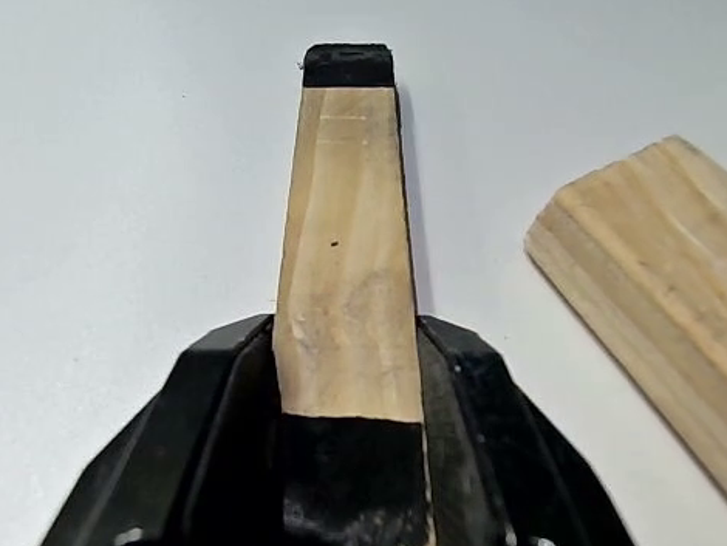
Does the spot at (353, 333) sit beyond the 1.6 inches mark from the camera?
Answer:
yep
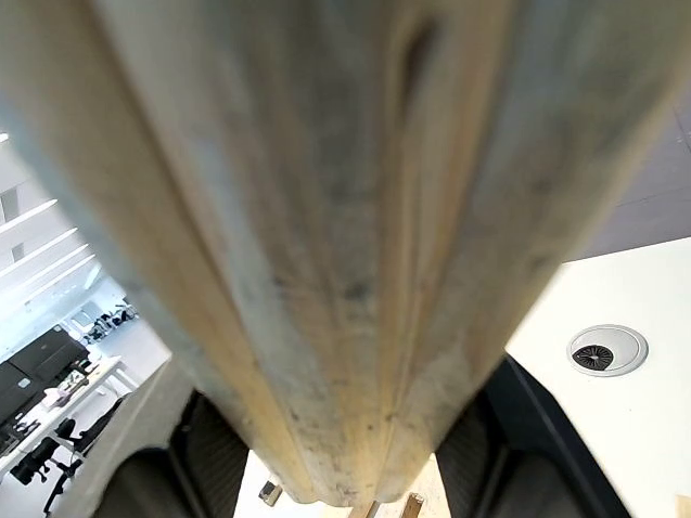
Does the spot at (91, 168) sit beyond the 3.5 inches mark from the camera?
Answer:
nope
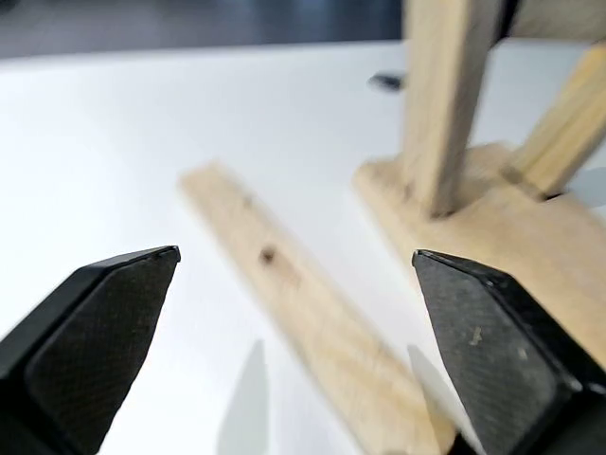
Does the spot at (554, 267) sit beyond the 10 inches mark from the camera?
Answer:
nope
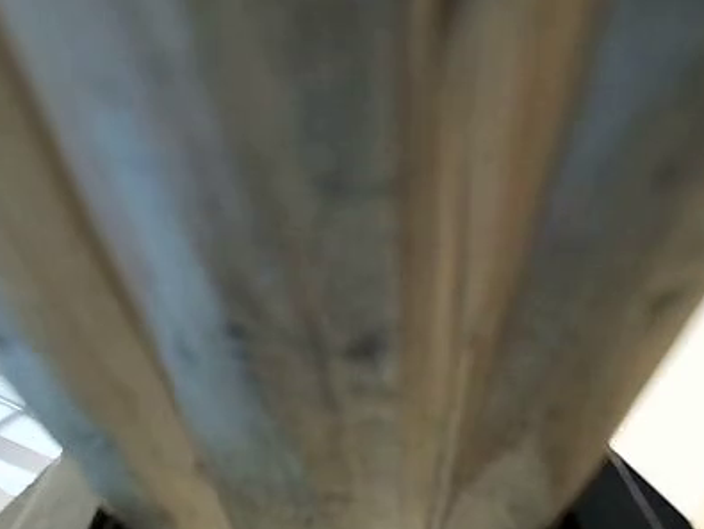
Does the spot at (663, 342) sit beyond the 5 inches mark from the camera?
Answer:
nope
